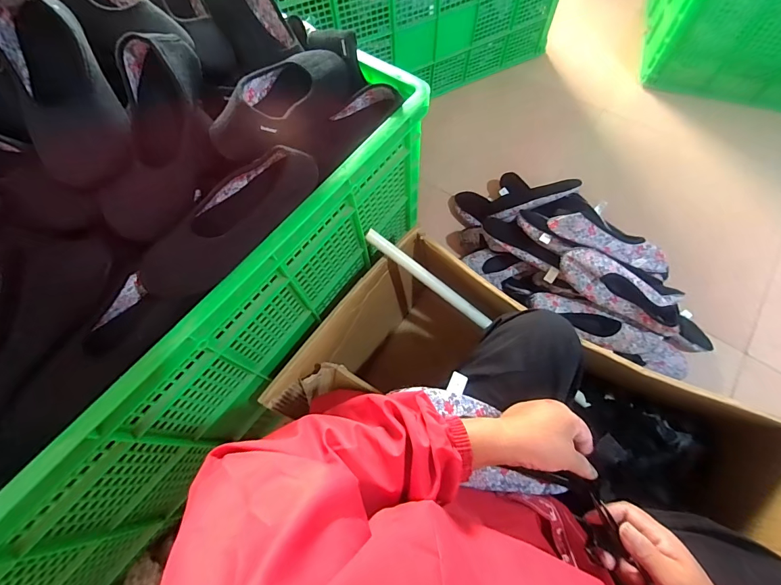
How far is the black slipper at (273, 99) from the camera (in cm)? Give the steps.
Edges: (217, 150), (345, 62)
True span across the line of sight ≈ 22.2 cm
Span in pixels = √((345 − 217)² + (150 − 62)²) = 155 px
Focal length ≈ 380 px
Distance = focal length × true span / span in pixels = 380 × 22.2 / 155 = 54.4 cm
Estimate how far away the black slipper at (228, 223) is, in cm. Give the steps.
Edges: (151, 296), (305, 153)
True span across the line of sight ≈ 26.7 cm
Span in pixels = √((305 − 151)² + (296 − 153)²) = 210 px
Distance = focal length × true span / span in pixels = 380 × 26.7 / 210 = 48.3 cm
